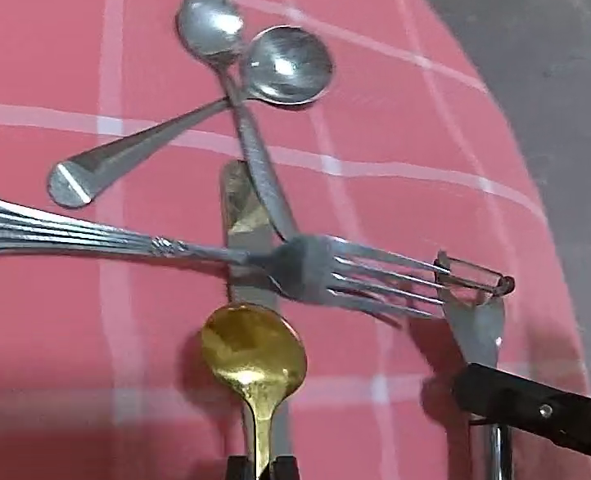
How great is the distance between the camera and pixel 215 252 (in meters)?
0.168

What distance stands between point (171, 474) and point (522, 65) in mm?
744

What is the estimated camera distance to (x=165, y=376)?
141 mm

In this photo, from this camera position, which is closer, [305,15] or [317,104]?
[317,104]

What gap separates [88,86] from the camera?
17.9cm

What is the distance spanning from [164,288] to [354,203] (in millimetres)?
103

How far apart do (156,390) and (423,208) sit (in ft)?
0.533

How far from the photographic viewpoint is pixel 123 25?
20.3 cm

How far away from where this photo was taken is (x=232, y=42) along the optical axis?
0.221 meters

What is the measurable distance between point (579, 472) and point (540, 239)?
0.493ft

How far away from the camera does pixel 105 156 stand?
0.549 ft

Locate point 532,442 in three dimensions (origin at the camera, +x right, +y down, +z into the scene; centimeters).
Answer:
(12.6, 9.9, 22.7)

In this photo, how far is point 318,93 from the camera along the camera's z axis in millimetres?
237

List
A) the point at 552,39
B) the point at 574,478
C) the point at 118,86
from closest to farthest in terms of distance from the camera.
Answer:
the point at 118,86
the point at 574,478
the point at 552,39

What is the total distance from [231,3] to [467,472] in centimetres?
23.9

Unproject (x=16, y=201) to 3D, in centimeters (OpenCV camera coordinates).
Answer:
(-8.7, -1.6, 14.2)

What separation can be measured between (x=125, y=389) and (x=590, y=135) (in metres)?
0.680

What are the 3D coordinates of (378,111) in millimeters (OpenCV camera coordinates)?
(46, -72, 272)

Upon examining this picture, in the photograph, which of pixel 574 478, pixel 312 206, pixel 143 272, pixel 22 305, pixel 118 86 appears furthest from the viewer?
pixel 574 478

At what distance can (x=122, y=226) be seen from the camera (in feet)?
0.523

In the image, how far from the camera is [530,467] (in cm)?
21.9

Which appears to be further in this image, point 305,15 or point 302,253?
point 305,15

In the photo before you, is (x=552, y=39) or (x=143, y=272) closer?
(x=143, y=272)
